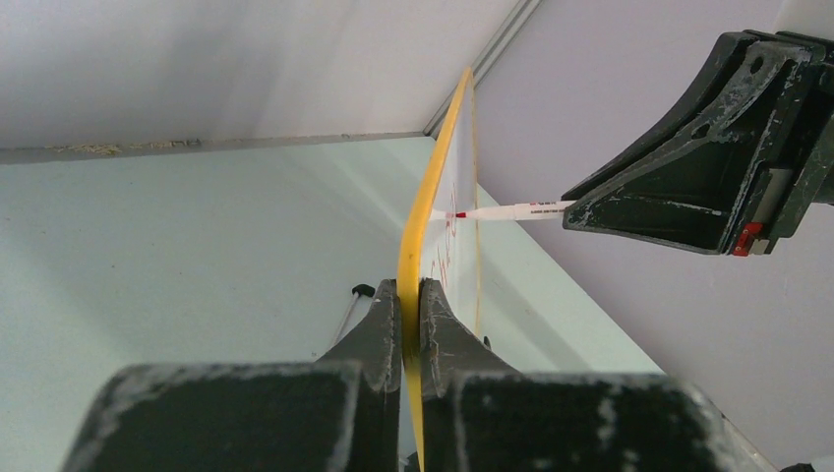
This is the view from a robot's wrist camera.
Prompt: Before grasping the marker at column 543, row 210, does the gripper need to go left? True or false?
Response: False.

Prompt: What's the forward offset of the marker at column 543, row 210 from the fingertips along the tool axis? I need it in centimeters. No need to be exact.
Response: ~9 centimeters.

